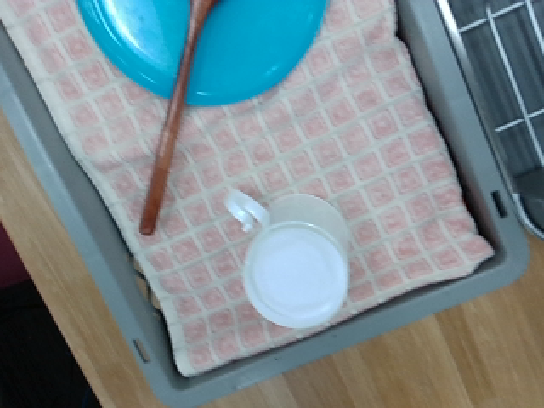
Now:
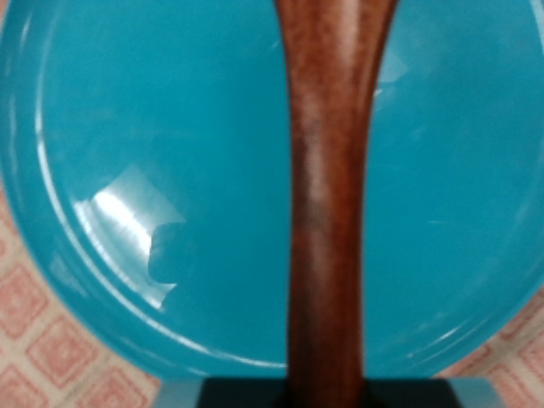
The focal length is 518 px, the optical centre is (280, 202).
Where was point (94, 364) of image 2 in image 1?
[90, 59]
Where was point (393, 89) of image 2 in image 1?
out of view
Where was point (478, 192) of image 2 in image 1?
[267, 41]
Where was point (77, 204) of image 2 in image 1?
out of view
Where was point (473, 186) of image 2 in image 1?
[266, 37]
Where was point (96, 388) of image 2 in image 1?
[89, 69]
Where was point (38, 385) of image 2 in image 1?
[64, 59]
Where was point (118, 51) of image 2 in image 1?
out of view
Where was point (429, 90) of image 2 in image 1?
out of view
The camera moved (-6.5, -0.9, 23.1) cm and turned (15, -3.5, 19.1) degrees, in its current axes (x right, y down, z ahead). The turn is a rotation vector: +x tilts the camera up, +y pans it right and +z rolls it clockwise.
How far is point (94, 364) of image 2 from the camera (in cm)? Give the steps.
Match in image 1: (90, 59)
Lens distortion: small
Without the rotation = (90, 59) rotated by (-15, 3.5, -19.1) degrees = (116, 258)
Disparity in y = 258 - 364 = -106 px
Pixels from centre = 258 - 202 = 56 px
Depth = (focal length · move down - pixels from centre · move ahead) / disparity = (518 · (-0.9) - 56 · 23.1) / (-106) = (-466.2 - 1293.6) / (-106) = -1759.8 / (-106) = 16.6 cm
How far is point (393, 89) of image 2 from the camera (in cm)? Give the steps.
Match in image 1: out of view, so can't triangulate
Estimated depth ≈ 15.5 cm
